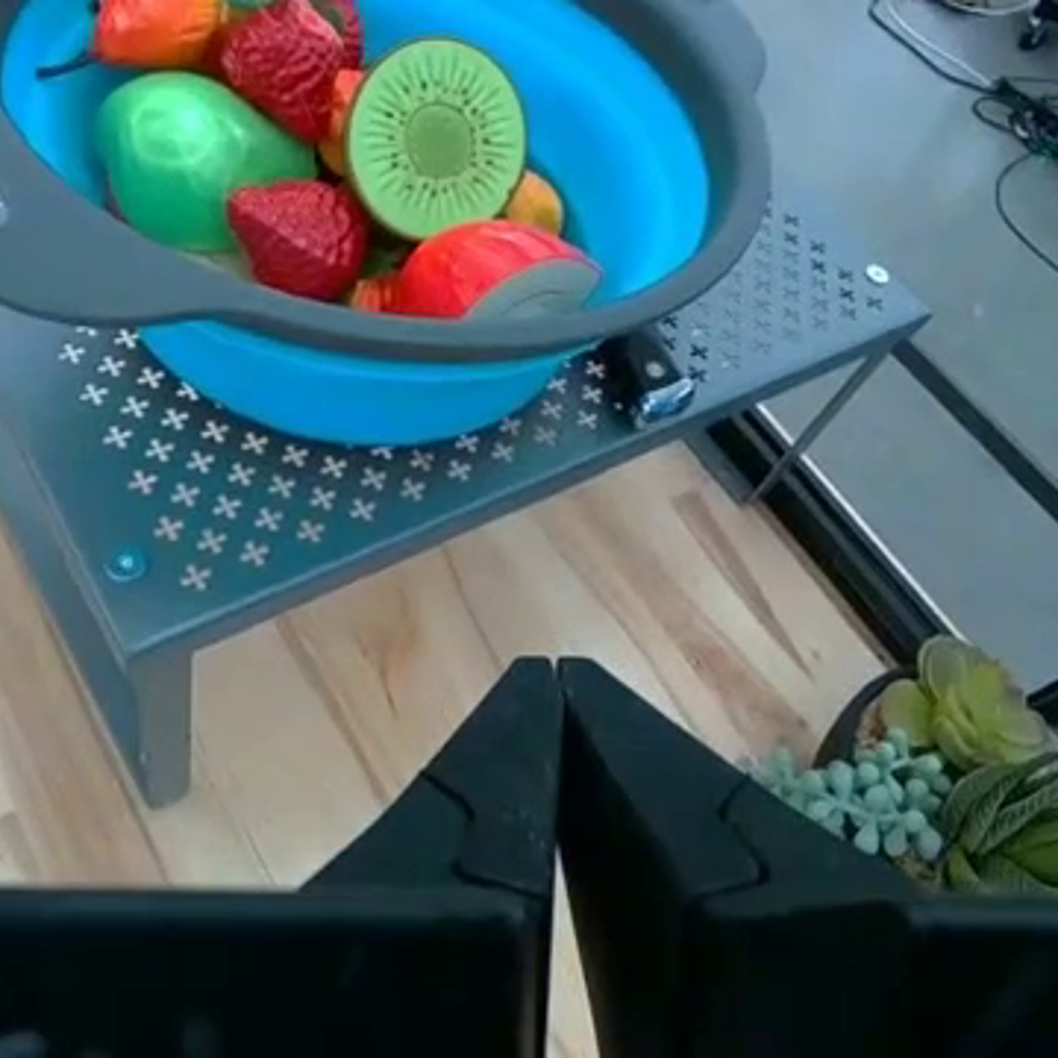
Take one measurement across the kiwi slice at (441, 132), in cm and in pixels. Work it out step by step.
Real size ≈ 4.8 cm
Endpoints: (351, 159), (522, 108)
Size in the image = sqrt((522 - 351)^2 + (159 - 108)^2) = 178 px
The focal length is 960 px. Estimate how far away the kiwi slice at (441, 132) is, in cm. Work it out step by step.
Depth = focal length * real size / size in the image = 960 * 4.8 / 178 = 25.9 cm
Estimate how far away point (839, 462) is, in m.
1.791
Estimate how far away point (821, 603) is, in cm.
45.5
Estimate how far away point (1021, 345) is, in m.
2.123
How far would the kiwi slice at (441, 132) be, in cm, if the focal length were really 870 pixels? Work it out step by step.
Depth = focal length * real size / size in the image = 870 * 4.8 / 178 = 23.5 cm
